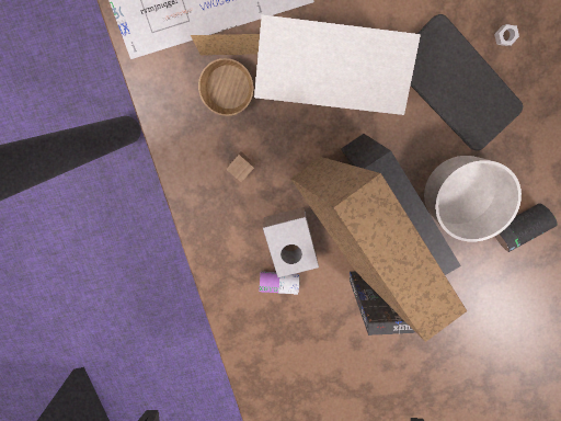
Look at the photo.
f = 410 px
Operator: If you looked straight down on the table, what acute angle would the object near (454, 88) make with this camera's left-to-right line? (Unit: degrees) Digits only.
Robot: 42
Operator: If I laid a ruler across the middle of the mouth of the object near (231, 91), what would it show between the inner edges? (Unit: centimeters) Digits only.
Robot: 5.6
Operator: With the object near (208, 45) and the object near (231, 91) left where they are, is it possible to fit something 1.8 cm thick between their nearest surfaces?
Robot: No
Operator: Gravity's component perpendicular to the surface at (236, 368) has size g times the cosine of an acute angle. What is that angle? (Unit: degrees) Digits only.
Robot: 0
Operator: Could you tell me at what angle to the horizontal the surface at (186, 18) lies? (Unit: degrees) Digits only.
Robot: 0
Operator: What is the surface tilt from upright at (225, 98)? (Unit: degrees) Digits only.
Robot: 90
